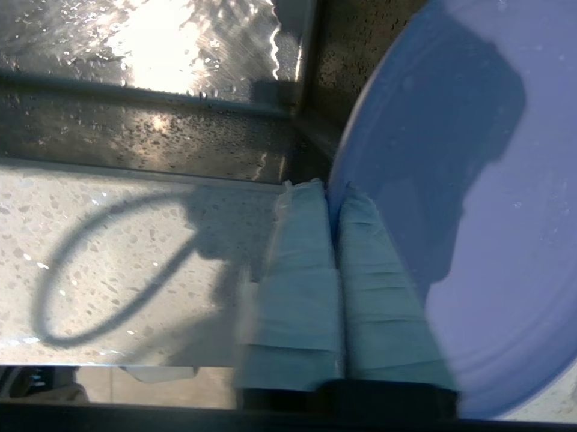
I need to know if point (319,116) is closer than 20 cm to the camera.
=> No.
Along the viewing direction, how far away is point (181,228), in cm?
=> 17.6 cm.
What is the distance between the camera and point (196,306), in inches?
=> 7.4 in.
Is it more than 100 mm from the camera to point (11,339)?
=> Yes.
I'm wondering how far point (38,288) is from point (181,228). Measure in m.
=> 0.069 m.
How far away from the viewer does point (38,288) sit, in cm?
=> 17.3 cm.
